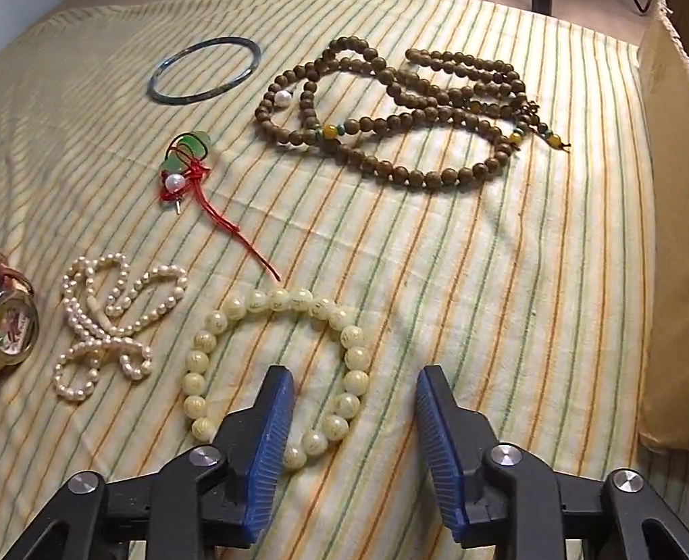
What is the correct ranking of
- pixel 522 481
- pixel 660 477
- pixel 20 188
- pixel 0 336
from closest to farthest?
pixel 522 481 < pixel 660 477 < pixel 0 336 < pixel 20 188

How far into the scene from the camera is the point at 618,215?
15.0 centimetres

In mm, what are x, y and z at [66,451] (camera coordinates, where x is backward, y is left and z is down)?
(-123, 106, 66)

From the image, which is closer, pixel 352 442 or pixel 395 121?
pixel 352 442

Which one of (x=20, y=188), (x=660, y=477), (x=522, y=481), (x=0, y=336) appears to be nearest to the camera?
(x=522, y=481)

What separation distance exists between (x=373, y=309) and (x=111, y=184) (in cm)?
14.4

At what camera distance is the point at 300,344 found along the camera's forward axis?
0.448 ft

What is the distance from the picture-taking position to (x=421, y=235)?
0.152 metres

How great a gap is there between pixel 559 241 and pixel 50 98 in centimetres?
33.3

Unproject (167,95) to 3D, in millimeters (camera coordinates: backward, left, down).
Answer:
(-210, 104, -107)

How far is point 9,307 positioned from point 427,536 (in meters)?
0.181

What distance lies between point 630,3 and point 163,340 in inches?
18.80

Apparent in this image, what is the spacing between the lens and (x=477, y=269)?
5.65 inches

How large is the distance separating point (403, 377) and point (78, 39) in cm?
38.1

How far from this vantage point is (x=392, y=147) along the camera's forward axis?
0.174 m

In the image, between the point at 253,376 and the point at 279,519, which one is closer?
the point at 279,519

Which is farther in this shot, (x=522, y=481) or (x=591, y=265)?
(x=591, y=265)

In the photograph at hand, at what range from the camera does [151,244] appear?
0.161 meters

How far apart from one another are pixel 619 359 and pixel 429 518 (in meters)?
0.085

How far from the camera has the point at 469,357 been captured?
13.0 centimetres

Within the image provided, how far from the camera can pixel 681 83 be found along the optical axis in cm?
10.7

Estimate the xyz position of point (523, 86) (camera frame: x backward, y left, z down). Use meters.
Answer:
(-0.176, -0.088, -0.096)

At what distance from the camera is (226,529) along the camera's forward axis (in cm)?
6.4
